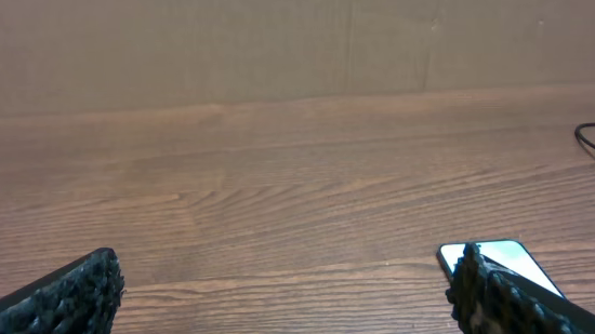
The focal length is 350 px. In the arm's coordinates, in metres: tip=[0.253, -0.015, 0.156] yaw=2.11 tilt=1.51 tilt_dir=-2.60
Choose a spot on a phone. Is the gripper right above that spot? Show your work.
Phone: pixel (515, 258)
Spot straight below the gripper: below the picture
Offset right in the picture: about 0.183 m
Offset up in the picture: about 0.141 m
Picture right, in the arm's axes = (cos(yaw), sin(yaw)) = (cos(2.11), sin(2.11)) = (-0.513, 0.858)
Picture up, in the arm's axes = (-sin(yaw), cos(yaw)) = (-0.858, -0.513)
Move = offset right * picture right + offset up * picture up = 0.183 * (-0.513, 0.858) + 0.141 * (-0.858, -0.513) = (-0.215, 0.085) m
New position = tip + move = (0.253, -0.015) + (-0.215, 0.085) = (0.038, 0.070) m
Distance to move = sqrt((-0.215)^2 + 0.085^2) = 0.231 m
Lined up (within 0.02 m)? 0.231 >= 0.02, so no
